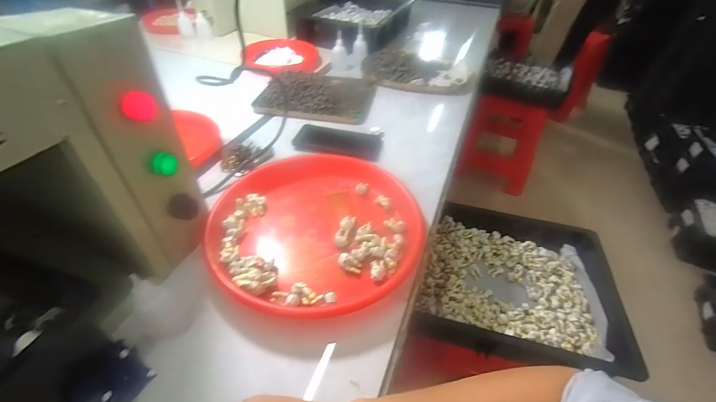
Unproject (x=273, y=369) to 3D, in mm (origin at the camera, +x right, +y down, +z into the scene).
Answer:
(-90, 179, 342)

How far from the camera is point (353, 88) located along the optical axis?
797 millimetres

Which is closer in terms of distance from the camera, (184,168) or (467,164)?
(184,168)

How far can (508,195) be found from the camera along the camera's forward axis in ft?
6.273

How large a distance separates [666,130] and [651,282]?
1.141m

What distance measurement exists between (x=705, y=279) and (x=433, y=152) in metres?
1.547

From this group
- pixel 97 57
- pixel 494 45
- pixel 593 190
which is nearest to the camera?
pixel 97 57

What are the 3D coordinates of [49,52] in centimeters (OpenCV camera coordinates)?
(-22.8, -11.0, 23.9)

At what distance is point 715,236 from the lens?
1403 millimetres

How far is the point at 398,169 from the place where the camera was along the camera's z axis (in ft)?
2.012

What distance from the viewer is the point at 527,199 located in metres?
1.873

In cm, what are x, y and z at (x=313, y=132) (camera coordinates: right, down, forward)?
(-9.0, -13.8, 65.4)

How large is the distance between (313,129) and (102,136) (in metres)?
0.399

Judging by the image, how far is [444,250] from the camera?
732mm

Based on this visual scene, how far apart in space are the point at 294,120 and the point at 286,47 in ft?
1.491

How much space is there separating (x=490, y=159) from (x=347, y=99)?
1.377m

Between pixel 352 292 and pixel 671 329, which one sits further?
pixel 671 329

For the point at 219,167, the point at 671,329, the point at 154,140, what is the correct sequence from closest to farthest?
the point at 154,140 → the point at 219,167 → the point at 671,329

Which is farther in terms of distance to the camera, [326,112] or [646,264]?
[646,264]

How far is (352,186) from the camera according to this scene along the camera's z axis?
0.544m

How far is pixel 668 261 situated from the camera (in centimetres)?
148.7

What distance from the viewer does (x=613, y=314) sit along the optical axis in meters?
0.586

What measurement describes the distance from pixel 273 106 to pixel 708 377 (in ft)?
6.202
